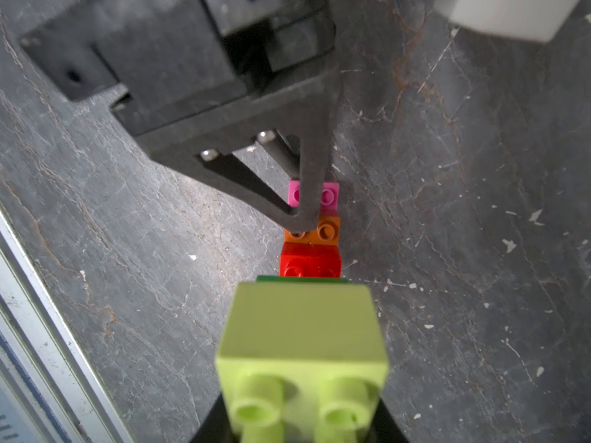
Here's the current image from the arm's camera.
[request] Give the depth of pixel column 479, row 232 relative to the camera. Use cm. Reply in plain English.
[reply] The distance from the camera to pixel column 479, row 232 is 17.4 centimetres.
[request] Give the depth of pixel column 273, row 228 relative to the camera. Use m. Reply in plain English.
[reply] Seen from the camera, pixel column 273, row 228 lies at a depth of 0.183 metres.
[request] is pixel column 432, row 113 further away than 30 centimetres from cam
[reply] No.
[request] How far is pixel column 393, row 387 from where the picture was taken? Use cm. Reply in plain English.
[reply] The estimated depth of pixel column 393, row 387 from the camera is 21.1 centimetres.
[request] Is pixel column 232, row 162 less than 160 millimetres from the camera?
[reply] Yes.
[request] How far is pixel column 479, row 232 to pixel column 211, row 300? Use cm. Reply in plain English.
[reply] The distance from pixel column 479, row 232 to pixel column 211, row 300 is 20.7 centimetres.
